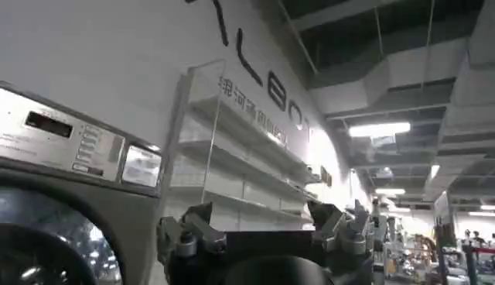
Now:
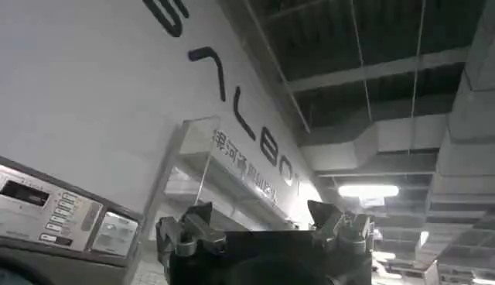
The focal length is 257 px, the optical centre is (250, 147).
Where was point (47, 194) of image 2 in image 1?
[70, 126]
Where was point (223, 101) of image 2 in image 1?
[226, 45]
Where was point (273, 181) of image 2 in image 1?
[283, 126]
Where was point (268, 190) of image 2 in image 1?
[279, 135]
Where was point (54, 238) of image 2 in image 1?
[86, 169]
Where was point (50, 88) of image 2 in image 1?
[47, 41]
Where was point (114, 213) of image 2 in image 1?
[137, 147]
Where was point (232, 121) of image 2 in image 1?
[237, 67]
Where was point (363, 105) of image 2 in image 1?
[373, 38]
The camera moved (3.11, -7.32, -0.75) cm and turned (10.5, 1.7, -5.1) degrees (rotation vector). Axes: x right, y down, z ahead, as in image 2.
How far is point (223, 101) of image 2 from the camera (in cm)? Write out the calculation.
In image 1: (226, 45)
Lens distortion: small
Corrected for the turn = (226, 45) rotated by (-10.5, -1.7, 5.1) degrees = (226, 94)
Parallax in y = 94 - 101 = -7 px, too small to triangulate
Estimated depth ≈ 282.0 cm
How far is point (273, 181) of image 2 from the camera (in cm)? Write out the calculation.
In image 1: (283, 126)
Lens distortion: small
Corrected for the turn = (283, 126) rotated by (-10.5, -1.7, 5.1) degrees = (275, 176)
Parallax in y = 176 - 181 = -5 px, too small to triangulate
Estimated depth ≈ 376.6 cm
